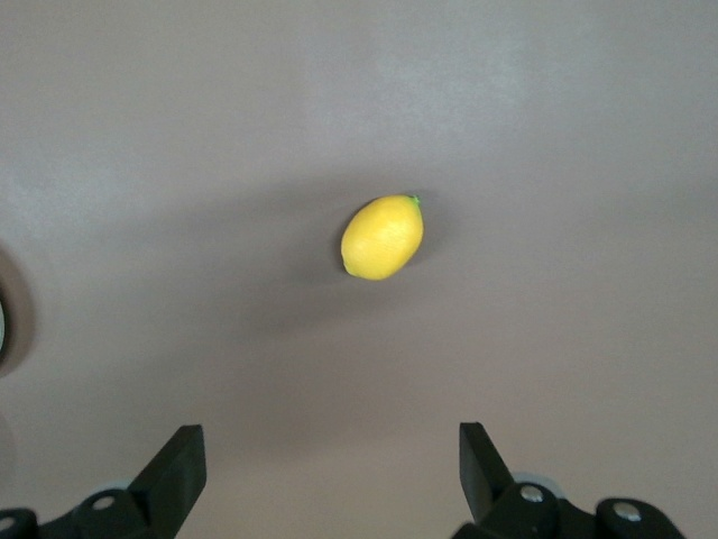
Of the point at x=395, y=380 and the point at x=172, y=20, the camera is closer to the point at x=172, y=20.
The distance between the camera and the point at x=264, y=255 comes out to 17 inches.
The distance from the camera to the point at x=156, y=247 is 17 inches.
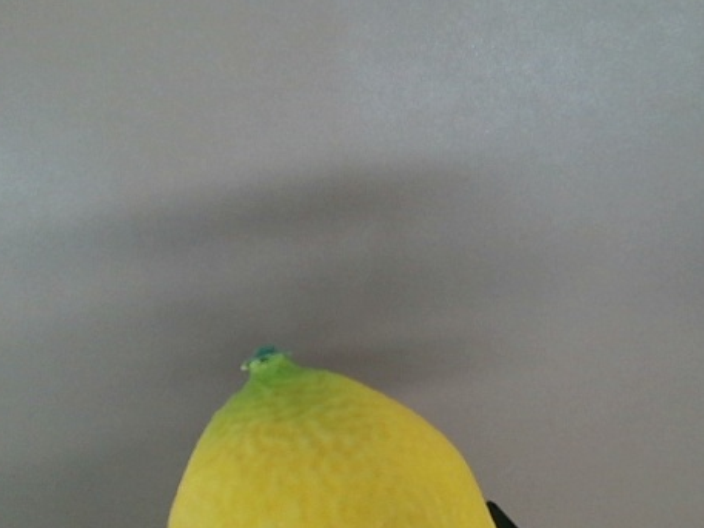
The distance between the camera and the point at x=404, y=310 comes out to 14 inches.
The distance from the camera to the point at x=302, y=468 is 4 inches.
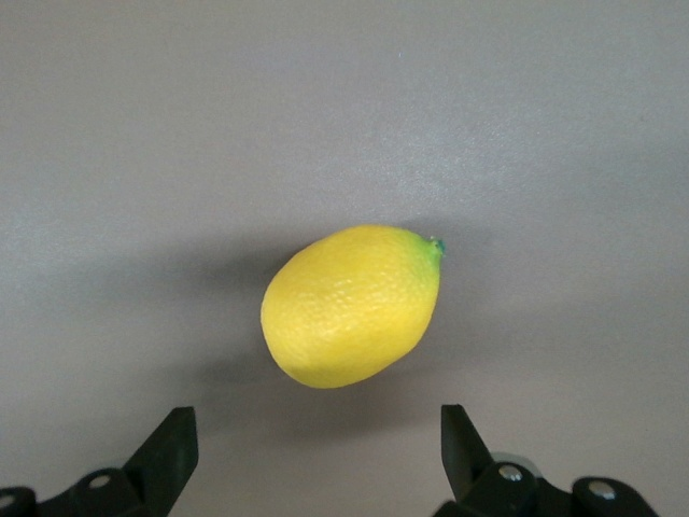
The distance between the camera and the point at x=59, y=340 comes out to 9 inches.
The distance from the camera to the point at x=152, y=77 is 8 inches.
